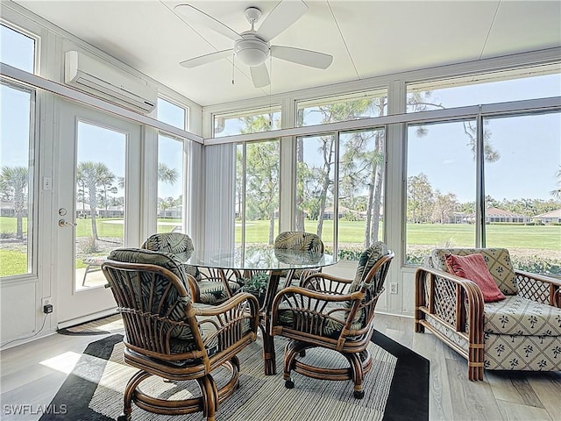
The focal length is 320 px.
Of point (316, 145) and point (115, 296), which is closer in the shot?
point (115, 296)

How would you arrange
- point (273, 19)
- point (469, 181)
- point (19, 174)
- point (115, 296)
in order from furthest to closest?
point (469, 181), point (19, 174), point (273, 19), point (115, 296)

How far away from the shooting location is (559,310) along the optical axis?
7.23 feet

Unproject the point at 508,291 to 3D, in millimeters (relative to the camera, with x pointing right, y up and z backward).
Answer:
(1945, -691, -2709)

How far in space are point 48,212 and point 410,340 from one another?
11.2 ft

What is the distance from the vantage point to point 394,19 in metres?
2.64

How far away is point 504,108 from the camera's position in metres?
3.10

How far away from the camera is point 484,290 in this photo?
2490mm

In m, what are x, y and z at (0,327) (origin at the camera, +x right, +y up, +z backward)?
(-2.22, -0.93, -2.52)

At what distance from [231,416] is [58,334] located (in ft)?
6.72

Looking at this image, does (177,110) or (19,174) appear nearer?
(19,174)

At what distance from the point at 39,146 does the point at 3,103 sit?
0.39 meters

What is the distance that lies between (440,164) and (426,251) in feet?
3.20

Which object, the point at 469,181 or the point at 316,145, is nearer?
the point at 469,181

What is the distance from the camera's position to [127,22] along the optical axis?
2.73 m

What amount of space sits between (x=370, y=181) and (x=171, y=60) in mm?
2593

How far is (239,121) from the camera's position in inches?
182

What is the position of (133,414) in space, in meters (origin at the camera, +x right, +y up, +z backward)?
(-0.79, -1.10, -1.71)

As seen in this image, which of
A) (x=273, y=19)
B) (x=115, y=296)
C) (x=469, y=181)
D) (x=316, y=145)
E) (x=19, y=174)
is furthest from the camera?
(x=316, y=145)

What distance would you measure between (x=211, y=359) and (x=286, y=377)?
711mm

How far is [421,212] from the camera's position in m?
3.57

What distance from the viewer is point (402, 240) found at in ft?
11.9

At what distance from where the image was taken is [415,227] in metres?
3.59
